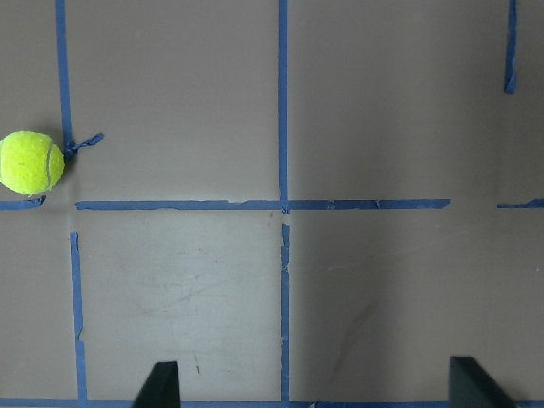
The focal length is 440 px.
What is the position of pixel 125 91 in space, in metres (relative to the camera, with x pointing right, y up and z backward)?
(-0.161, 0.124, -0.492)

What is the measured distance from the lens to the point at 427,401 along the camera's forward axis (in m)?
0.515

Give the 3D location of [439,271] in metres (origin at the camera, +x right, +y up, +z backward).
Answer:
(0.191, -0.077, -0.501)

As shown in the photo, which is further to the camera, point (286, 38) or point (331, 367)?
point (331, 367)

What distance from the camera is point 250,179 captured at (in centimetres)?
49.7

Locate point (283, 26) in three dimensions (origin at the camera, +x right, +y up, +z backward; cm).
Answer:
(1.3, 19.2, -48.1)

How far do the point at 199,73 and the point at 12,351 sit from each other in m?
0.392

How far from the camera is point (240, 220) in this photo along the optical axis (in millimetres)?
501

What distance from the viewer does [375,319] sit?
50.8cm

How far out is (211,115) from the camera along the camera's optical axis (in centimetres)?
49.2

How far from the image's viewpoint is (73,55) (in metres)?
0.490

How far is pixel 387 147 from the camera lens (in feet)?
1.607

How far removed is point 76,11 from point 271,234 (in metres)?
0.322

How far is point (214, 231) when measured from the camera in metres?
0.503

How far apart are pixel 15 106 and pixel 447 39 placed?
479mm

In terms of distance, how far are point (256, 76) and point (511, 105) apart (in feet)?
0.918

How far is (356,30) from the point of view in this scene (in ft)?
1.573

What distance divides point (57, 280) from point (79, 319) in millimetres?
52

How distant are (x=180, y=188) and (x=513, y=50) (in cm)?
39.3
